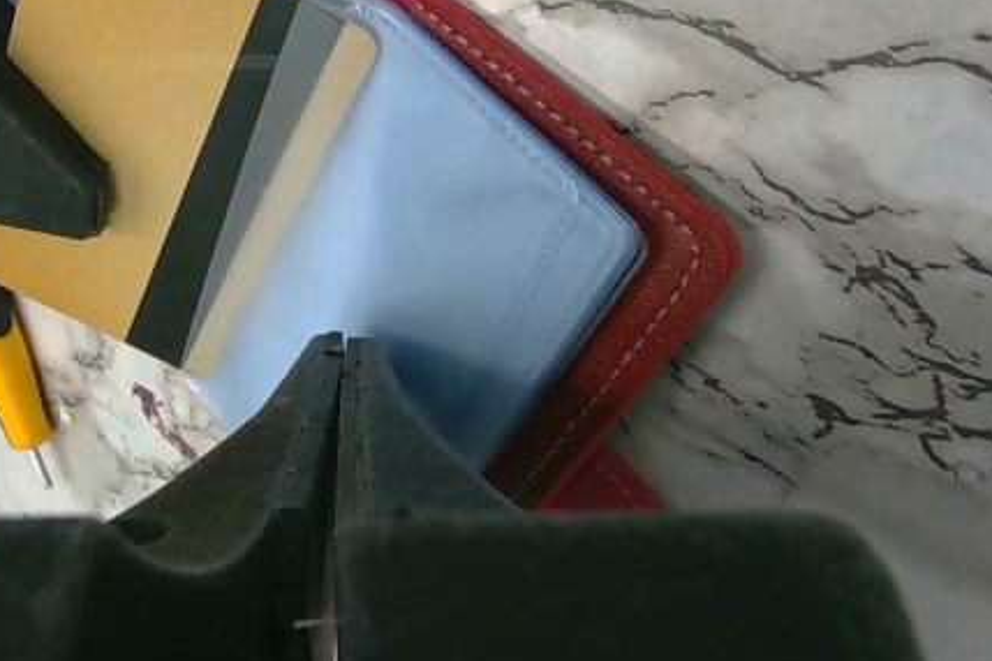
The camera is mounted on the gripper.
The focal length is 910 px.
Q1. If I pad the canvas so the red card holder at <690, 264> ends up centred, which side needs the extra padding, right or left?
(A) right (B) left
A1. (A) right

Q2. Ignoring the half of the frame that the part of the red card holder at <690, 264> is in, which half remains to look at, left or right?
(A) left (B) right
A2. (A) left

